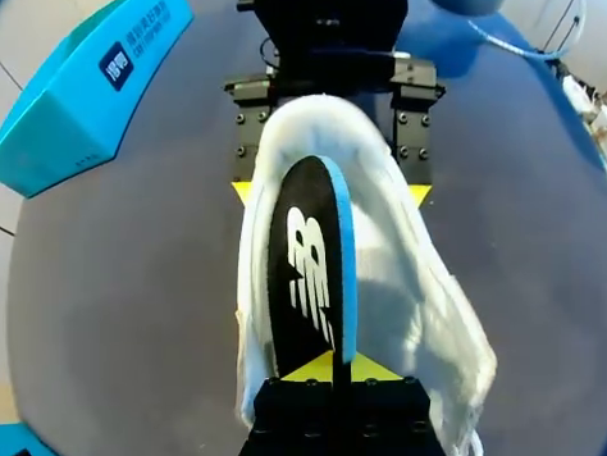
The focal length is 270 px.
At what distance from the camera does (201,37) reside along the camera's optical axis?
13.63 inches

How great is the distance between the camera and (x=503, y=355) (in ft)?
0.485

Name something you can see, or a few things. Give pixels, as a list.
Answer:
- black insole (309, 261)

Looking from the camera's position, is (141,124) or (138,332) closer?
(138,332)

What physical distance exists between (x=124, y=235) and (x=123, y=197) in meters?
0.045

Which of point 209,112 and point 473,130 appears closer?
point 473,130

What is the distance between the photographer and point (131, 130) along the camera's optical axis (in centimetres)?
28.4

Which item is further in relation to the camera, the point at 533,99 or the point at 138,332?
the point at 533,99

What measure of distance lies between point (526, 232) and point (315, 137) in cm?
20.6

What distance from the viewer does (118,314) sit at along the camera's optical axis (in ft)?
0.661

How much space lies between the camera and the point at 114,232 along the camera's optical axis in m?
0.232

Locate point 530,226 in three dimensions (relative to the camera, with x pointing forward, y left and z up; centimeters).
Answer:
(17.8, -19.9, 0.6)

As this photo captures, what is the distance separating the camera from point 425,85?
124mm

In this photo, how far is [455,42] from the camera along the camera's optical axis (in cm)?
27.4

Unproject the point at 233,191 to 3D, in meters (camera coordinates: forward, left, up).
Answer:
(0.225, 0.060, 0.031)

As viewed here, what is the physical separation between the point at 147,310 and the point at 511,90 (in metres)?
0.466

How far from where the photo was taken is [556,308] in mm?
150

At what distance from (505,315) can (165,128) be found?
1.248ft
